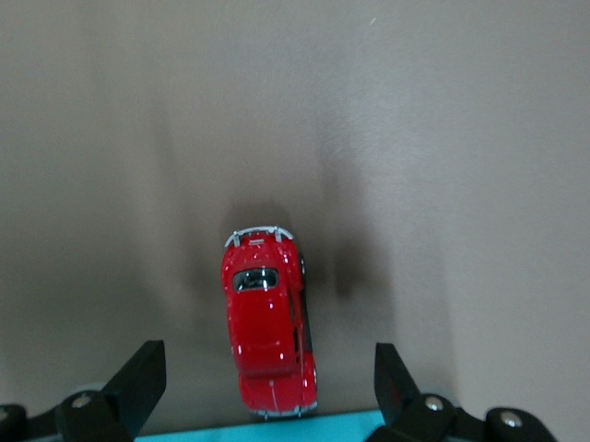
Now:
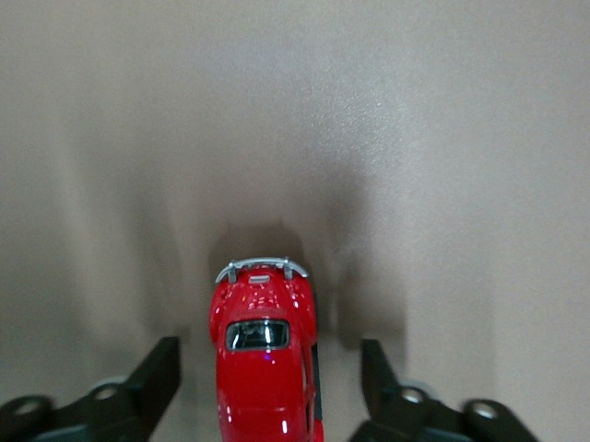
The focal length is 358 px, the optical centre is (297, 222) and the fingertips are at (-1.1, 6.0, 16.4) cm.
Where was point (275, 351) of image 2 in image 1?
[268, 289]
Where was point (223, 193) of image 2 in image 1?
[228, 179]
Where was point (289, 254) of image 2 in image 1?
[278, 223]
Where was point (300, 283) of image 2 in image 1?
[288, 244]
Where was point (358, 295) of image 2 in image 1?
[335, 255]
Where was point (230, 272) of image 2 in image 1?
[234, 238]
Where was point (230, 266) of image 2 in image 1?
[235, 234]
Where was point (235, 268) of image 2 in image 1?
[238, 235]
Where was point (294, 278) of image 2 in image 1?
[283, 240]
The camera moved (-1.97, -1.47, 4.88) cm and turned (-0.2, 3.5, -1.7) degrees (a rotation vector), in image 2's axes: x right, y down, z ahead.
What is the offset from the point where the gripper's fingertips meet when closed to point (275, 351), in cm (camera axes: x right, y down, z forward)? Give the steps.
In image 1: (268, 289)
Lens distortion: small
Corrected for the turn = (268, 289) rotated by (0.2, -3.5, 1.7) degrees = (244, 287)
Disparity in y = 287 - 351 = -64 px
Pixels from centre = 287 - 222 = 65 px
Depth = (focal length * move down - pixels from centre * move ahead) / disparity = (358 * (-1.47) - 65 * 4.88) / (-64) = (-526.26 - 317.2) / (-64) = -843.46 / (-64) = 13.2 cm
Right of the camera = (x - centre x) * depth / focal length = (275 - 297) * 13.2 / 358 = -0.8 cm
Down from the camera = (y - centre y) * depth / focal length = (351 - 222) * 13.2 / 358 = 4.8 cm
Offset = (right, down, depth) - fingertips = (-0.8, 4.8, 13.2) - (-1.1, 6.0, 16.4) = (0.3, -1.2, -3.2) cm
Would the fingertips close on that exact spot? maybe
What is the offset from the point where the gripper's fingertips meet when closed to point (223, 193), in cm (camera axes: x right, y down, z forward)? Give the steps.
In image 1: (228, 179)
Lens distortion: small
Corrected for the turn = (228, 179) rotated by (0.2, -3.5, 1.7) degrees = (206, 175)
Disparity in y = 175 - 193 = -18 px
Pixels from centre = 175 - 222 = -47 px
Depth = (focal length * move down - pixels from centre * move ahead) / disparity = (358 * (-1.47) - (-47) * 4.88) / (-18) = (-526.26 - (-229.36)) / (-18) = -296.9 / (-18) = 16.5 cm
Right of the camera = (x - centre x) * depth / focal length = (223 - 297) * 16.5 / 358 = -3.4 cm
Down from the camera = (y - centre y) * depth / focal length = (193 - 222) * 16.5 / 358 = -1.3 cm
Offset = (right, down, depth) - fingertips = (-3.4, -1.3, 16.5) - (-1.1, 6.0, 16.4) = (-2.3, -7.3, 0.1) cm
Would the fingertips close on that exact spot? no
